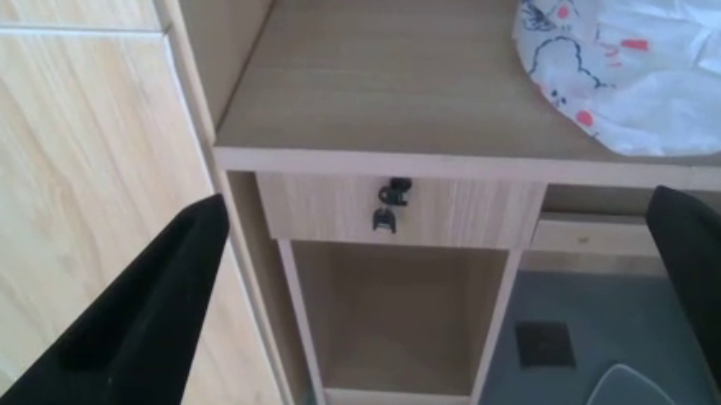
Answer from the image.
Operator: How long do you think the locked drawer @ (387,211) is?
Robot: Roughly 27.3cm.
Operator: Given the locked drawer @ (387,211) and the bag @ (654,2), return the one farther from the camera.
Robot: Probably the locked drawer.
